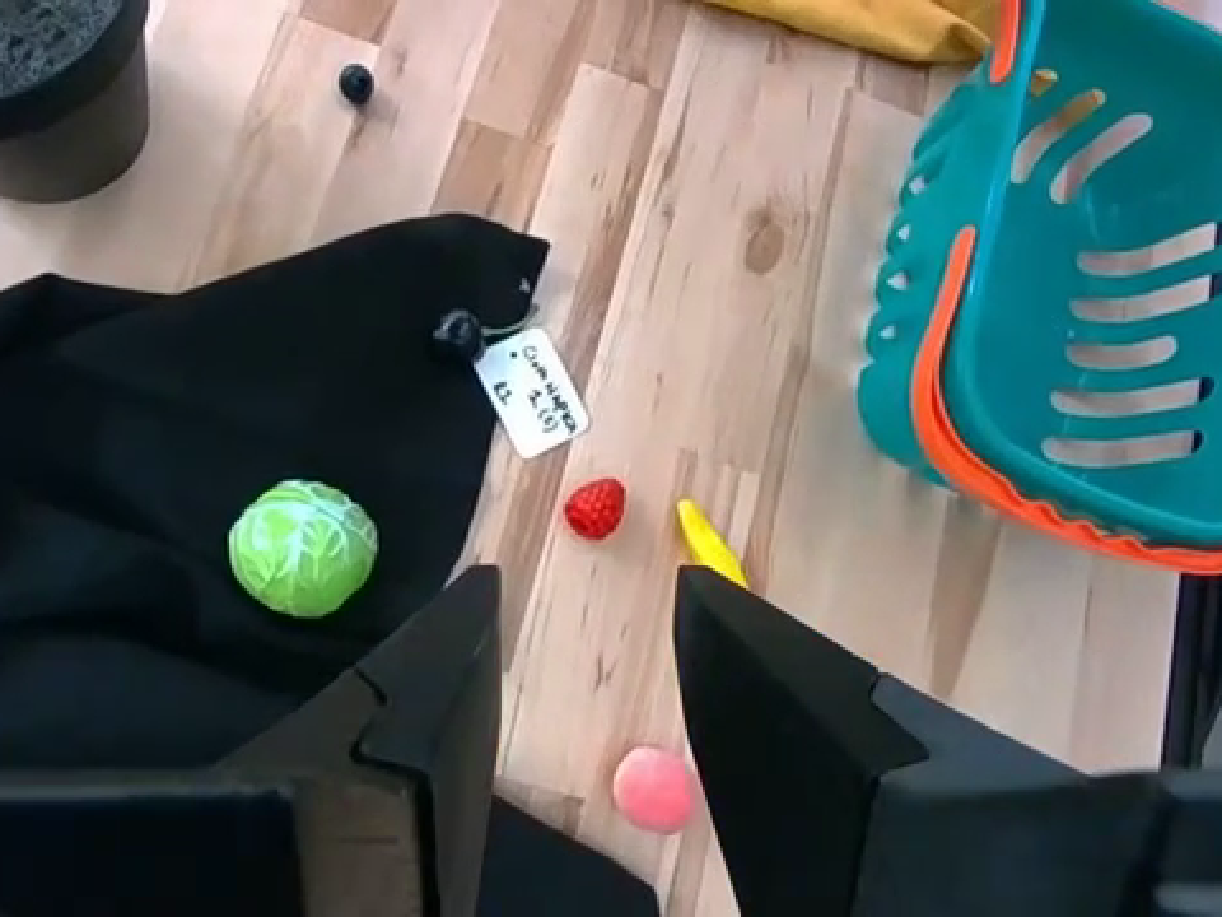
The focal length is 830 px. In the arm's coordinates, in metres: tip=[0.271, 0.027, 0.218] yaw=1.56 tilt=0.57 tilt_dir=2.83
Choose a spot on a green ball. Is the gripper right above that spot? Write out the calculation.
Green ball: pixel (306, 546)
Going straight down, the gripper lands at: (448, 622)
Error right in the picture ≈ -0.053 m
Error up in the picture ≈ 0.025 m
Picture right, in the arm's axes = (cos(yaw), sin(yaw)) = (cos(1.56), sin(1.56)) = (0.011, 1.000)
Picture up, in the arm's axes = (-sin(yaw), cos(yaw)) = (-1.000, 0.011)
Move = error right × picture right + error up × picture up = -0.053 × (0.011, 1.000) + 0.025 × (-1.000, 0.011) = (-0.026, -0.053) m
New position = tip + move = (0.271, 0.027) + (-0.026, -0.053) = (0.245, -0.026) m
Length of the move = √((-0.026)² + (-0.053)²) = 0.059 m
Lined up (within 0.02 m)? 0.059 ≥ 0.02, so no
